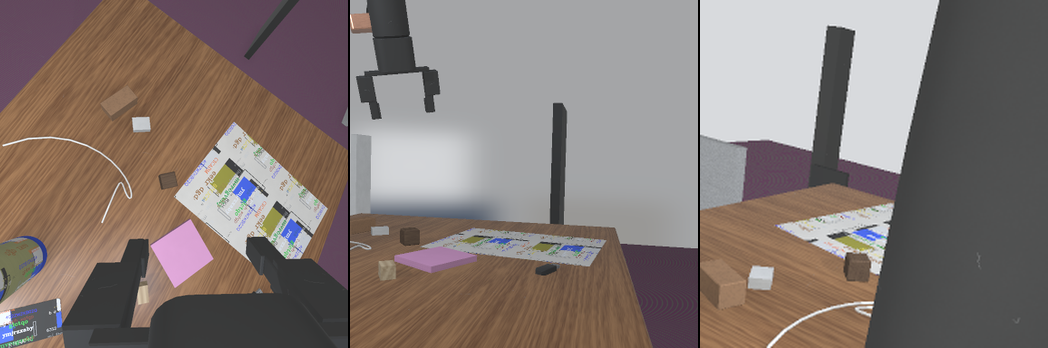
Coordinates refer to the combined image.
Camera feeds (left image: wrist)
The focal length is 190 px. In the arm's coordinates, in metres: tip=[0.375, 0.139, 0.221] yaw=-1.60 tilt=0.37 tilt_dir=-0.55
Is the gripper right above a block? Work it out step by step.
Block: at (143, 293)
Where the gripper would land: (157, 216)
Offset right in the picture: about -0.026 m
Offset up in the picture: about -0.124 m
Picture right, in the arm's axes = (cos(yaw), sin(yaw)) = (cos(-1.60), sin(-1.60)) = (-0.029, -1.000)
Picture up, in the arm's axes = (-sin(yaw), cos(yaw)) = (1.000, -0.029)
Move = offset right * picture right + offset up * picture up = -0.026 * (-0.029, -1.000) + (-0.124) * (1.000, -0.029) = (-0.123, 0.030) m
Target = tip + move = (0.375, 0.139) + (-0.123, 0.030) = (0.252, 0.169) m
Distance to move = sqrt((-0.123)^2 + 0.030^2) = 0.127 m
Lined up (within 0.02 m)? 0.127 >= 0.02, so no
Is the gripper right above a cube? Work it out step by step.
Cube: at (168, 180)
Where the gripper would land: (157, 216)
Offset right in the picture: about 0.015 m
Offset up in the picture: about 0.064 m
Picture right, in the arm's axes = (cos(yaw), sin(yaw)) = (cos(-1.60), sin(-1.60)) = (-0.029, -1.000)
Picture up, in the arm's axes = (-sin(yaw), cos(yaw)) = (1.000, -0.029)
Move = offset right * picture right + offset up * picture up = 0.015 * (-0.029, -1.000) + 0.064 * (1.000, -0.029) = (0.064, -0.017) m
Target = tip + move = (0.375, 0.139) + (0.064, -0.017) = (0.439, 0.122) m
Distance to move = sqrt(0.064^2 + (-0.017)^2) = 0.066 m
Lined up (within 0.02 m)? 0.066 >= 0.02, so no
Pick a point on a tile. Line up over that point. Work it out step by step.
Tile: at (181, 252)
Where the gripper would land: (157, 216)
Offset right in the picture: about 0.043 m
Offset up in the picture: about -0.065 m
Picture right, in the arm's axes = (cos(yaw), sin(yaw)) = (cos(-1.60), sin(-1.60)) = (-0.029, -1.000)
Picture up, in the arm's axes = (-sin(yaw), cos(yaw)) = (1.000, -0.029)
Move = offset right * picture right + offset up * picture up = 0.043 * (-0.029, -1.000) + (-0.065) * (1.000, -0.029) = (-0.066, -0.041) m
Target = tip + move = (0.375, 0.139) + (-0.066, -0.041) = (0.309, 0.098) m
Distance to move = sqrt((-0.066)^2 + (-0.041)^2) = 0.078 m
Already lined up (within 0.02 m)? 0.078 >= 0.02, so no
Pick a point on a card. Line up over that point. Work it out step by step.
Card: at (30, 324)
Where the gripper would land: (157, 216)
Offset right in the picture: about -0.196 m
Offset up in the picture: about -0.157 m
Picture right, in the arm's axes = (cos(yaw), sin(yaw)) = (cos(-1.60), sin(-1.60)) = (-0.029, -1.000)
Picture up, in the arm's axes = (-sin(yaw), cos(yaw)) = (1.000, -0.029)
Move = offset right * picture right + offset up * picture up = -0.196 * (-0.029, -1.000) + (-0.157) * (1.000, -0.029) = (-0.151, 0.201) m
Target = tip + move = (0.375, 0.139) + (-0.151, 0.201) = (0.224, 0.340) m
Distance to move = sqrt((-0.151)^2 + 0.201^2) = 0.251 m
Already lined up (within 0.02 m)? 0.251 >= 0.02, so no
